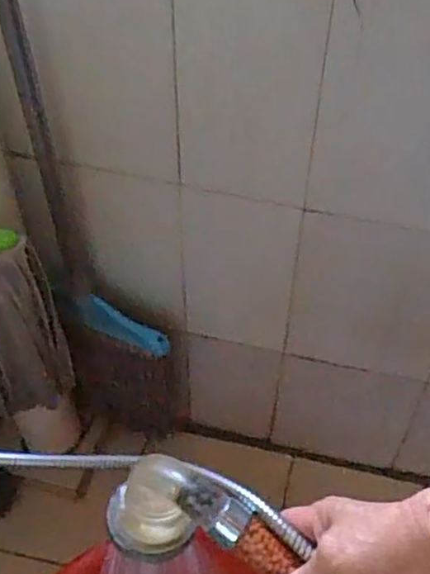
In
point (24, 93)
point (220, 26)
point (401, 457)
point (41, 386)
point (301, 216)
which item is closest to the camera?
point (220, 26)

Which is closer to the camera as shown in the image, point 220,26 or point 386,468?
point 220,26

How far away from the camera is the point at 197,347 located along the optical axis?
42.05 inches

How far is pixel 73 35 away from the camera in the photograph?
703mm

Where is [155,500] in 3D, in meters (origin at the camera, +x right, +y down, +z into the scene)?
(-0.045, 0.167, 0.505)

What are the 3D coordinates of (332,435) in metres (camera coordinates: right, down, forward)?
(0.223, 0.280, 1.175)

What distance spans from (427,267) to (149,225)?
1.308ft

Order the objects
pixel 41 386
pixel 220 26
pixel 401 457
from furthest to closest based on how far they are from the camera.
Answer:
pixel 401 457
pixel 41 386
pixel 220 26

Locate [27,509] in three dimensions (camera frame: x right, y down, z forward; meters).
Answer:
(-0.338, 0.404, 1.200)

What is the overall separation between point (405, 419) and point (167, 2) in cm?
79.6

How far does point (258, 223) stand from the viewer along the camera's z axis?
856mm

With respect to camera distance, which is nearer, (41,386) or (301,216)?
(301,216)

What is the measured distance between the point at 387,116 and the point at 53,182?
17.68 inches

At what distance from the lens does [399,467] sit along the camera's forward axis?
3.867 ft

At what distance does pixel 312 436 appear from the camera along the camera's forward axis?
3.898 ft

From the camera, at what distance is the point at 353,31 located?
25.20 inches

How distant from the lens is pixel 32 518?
3.947 ft

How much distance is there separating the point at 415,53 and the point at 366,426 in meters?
0.708

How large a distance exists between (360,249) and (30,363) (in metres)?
0.482

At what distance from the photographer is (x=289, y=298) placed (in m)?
0.960

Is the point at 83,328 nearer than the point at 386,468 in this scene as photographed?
Yes

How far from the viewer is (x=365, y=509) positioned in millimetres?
456

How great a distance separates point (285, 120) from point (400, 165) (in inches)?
6.04
